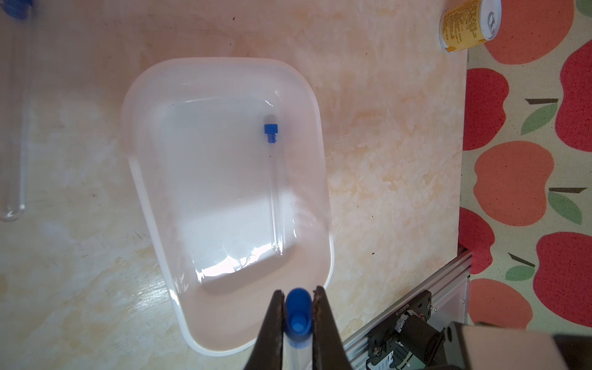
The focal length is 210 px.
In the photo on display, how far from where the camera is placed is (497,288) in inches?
21.52

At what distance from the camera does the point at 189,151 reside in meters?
0.215

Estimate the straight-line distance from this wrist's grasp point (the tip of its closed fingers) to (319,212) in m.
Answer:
0.150

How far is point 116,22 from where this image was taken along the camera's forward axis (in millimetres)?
178

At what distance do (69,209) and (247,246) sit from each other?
0.167 m

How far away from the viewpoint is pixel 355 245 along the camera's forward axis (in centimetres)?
35.5

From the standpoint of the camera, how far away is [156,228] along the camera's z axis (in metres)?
0.153

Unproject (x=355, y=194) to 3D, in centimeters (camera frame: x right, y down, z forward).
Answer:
(10.3, 2.0, 33.9)

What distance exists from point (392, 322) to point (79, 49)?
0.586m

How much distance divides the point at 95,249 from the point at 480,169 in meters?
0.753

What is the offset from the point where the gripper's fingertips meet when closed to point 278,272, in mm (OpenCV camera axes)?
(-19, 64, 183)

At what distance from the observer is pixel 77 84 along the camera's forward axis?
171 millimetres

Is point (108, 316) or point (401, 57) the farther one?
point (401, 57)

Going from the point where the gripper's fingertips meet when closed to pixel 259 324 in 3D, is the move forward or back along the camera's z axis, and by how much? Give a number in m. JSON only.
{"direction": "forward", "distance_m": 0.125}

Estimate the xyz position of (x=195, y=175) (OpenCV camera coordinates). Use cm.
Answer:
(-10.2, -0.5, 22.0)

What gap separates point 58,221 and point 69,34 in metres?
0.144

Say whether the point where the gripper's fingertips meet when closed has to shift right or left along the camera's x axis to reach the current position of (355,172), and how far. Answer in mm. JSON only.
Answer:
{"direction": "right", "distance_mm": 101}

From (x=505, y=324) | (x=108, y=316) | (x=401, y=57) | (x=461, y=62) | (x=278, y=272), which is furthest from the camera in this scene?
(x=505, y=324)

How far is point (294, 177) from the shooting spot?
270 mm

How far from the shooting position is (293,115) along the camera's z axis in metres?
0.233

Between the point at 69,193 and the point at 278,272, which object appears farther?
the point at 278,272

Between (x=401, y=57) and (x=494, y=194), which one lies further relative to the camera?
(x=494, y=194)

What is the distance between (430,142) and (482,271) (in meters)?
0.419

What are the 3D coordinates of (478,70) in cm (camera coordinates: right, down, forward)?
(45.2, -25.3, 50.2)

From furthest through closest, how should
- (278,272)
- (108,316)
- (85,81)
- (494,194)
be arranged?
1. (494,194)
2. (278,272)
3. (108,316)
4. (85,81)

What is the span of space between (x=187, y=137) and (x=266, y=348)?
0.199 metres

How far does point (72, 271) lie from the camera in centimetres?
18.4
